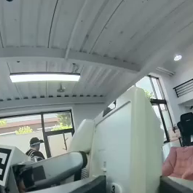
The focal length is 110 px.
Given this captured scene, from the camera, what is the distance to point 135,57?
92.42 inches

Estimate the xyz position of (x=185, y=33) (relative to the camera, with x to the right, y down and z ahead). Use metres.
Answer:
(1.435, -1.226, 1.485)

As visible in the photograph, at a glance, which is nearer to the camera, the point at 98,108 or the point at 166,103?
the point at 98,108

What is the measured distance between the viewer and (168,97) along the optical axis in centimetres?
609.9

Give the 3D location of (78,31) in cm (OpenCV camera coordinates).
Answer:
(-30.9, -97.6, 168.0)

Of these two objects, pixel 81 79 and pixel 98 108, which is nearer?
pixel 81 79

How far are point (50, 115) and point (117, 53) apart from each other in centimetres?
275.8

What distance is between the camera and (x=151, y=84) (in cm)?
630.7

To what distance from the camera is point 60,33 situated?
1680mm

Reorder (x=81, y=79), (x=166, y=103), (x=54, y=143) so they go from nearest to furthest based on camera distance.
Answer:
(x=81, y=79)
(x=54, y=143)
(x=166, y=103)

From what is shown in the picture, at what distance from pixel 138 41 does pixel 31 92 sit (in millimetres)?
2824

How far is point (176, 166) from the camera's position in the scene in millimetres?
1279

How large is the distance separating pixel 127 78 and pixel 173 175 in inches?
99.04

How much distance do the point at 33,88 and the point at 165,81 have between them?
721.1 cm

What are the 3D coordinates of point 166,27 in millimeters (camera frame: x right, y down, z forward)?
(1092, -1283, 1585)

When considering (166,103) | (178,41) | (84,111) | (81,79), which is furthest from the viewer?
(166,103)

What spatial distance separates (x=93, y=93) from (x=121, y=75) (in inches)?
47.73

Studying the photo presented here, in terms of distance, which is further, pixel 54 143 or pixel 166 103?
pixel 166 103

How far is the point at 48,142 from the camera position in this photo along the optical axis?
3250 millimetres

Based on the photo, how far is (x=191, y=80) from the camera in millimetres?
5554

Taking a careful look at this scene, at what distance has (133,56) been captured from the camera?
7.630ft

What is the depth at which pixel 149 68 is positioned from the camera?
91.99 inches

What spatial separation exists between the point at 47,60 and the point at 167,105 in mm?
6774
